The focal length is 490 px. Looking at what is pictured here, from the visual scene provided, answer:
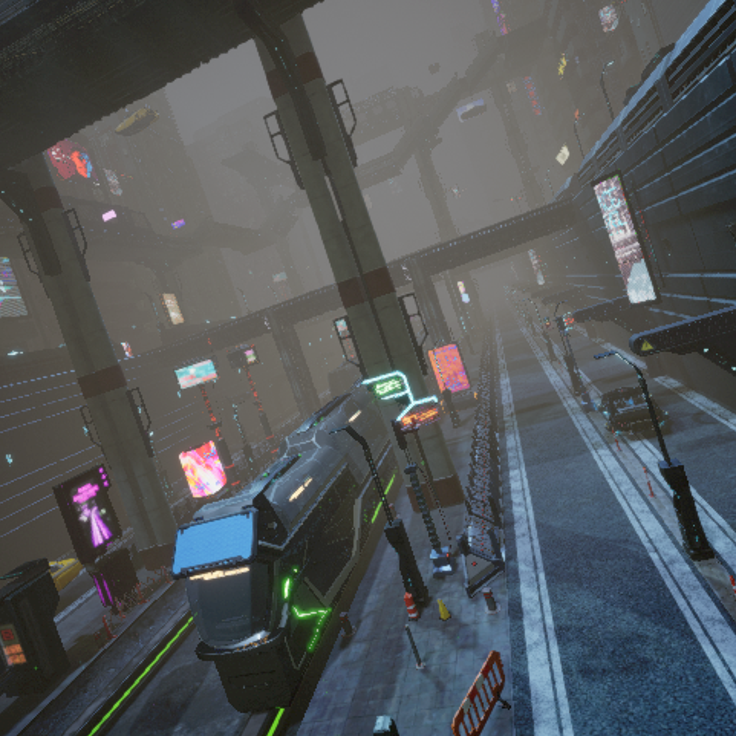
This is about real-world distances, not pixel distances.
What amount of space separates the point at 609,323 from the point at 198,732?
36.6 metres

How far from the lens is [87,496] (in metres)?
21.5

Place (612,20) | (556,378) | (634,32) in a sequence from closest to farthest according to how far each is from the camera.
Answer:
(556,378) < (634,32) < (612,20)

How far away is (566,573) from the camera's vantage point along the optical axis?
13996mm

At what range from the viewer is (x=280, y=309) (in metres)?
43.0

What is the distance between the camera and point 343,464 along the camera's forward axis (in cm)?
1931

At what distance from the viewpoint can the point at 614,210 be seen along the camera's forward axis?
2473cm

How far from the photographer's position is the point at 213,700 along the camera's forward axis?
623 inches

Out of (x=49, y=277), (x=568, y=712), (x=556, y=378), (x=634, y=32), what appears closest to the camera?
(x=568, y=712)

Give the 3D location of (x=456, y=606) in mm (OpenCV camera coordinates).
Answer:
(2504, 6648, 14252)

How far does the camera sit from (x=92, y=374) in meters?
24.0

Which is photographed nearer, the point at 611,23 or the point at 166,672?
the point at 166,672

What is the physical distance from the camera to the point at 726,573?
11.9 metres

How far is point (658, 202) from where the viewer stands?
20050 mm

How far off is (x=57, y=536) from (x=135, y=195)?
51729 millimetres

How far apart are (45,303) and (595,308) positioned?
5195cm

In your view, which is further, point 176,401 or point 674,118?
point 176,401

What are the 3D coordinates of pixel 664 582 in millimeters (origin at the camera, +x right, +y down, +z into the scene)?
(7294, 5212, 12367)

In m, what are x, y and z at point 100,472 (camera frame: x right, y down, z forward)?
(-11.91, 4.56, 22.31)

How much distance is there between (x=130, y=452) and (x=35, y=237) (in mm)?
10973

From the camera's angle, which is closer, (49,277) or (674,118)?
(674,118)

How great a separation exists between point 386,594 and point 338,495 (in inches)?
142

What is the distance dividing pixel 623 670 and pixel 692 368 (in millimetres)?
17776
